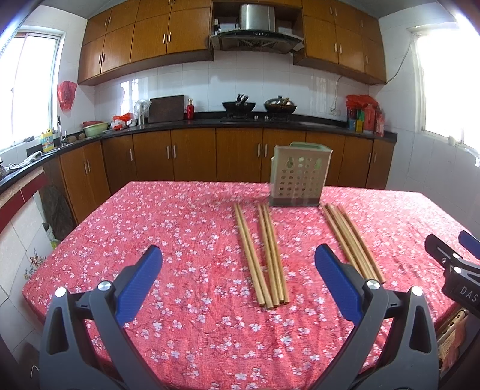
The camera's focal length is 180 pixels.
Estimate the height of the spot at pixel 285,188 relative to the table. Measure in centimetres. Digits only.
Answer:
4.7
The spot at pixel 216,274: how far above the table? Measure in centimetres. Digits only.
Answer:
0.0
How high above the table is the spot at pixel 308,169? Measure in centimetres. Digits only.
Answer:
9.5
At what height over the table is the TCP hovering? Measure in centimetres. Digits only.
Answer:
11.7
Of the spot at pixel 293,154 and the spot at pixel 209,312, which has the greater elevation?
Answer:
spot at pixel 293,154
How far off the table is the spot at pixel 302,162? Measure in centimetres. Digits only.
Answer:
11.2
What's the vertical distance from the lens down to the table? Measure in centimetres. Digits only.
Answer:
20.5
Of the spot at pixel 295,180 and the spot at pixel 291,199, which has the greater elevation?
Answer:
spot at pixel 295,180
